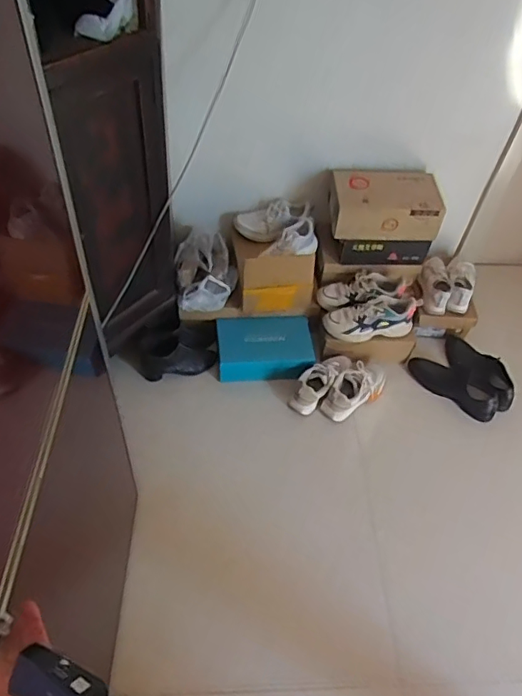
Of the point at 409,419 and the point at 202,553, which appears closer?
the point at 202,553

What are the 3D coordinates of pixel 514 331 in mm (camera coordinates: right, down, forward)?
(902, -57, 1962)

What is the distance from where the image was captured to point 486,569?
5.016 ft

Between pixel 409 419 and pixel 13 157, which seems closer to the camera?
pixel 13 157

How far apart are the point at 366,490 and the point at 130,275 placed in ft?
2.988

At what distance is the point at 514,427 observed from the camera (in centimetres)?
177.9

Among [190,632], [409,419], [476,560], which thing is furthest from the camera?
[409,419]

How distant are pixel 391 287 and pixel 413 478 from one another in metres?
0.608

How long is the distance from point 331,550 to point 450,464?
460mm

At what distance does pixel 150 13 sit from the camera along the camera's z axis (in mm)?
1099

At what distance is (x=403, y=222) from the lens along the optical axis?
167.1cm

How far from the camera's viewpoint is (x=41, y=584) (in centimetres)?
128.7

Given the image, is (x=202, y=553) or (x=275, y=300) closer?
(x=202, y=553)

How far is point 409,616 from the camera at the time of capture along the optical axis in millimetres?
1450

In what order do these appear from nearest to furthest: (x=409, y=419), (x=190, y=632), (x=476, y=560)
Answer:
(x=190, y=632) < (x=476, y=560) < (x=409, y=419)

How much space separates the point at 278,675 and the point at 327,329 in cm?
96.3

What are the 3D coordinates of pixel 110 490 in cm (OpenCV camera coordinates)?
(-41.3, 39.1, 150.9)

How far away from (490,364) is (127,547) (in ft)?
4.015

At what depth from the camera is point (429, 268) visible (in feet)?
6.340

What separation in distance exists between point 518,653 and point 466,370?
0.787 metres

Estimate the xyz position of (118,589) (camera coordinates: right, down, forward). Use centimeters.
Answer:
(-35.7, 60.5, 138.2)

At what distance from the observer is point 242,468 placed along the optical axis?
64.92 inches

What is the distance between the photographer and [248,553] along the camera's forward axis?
1532mm
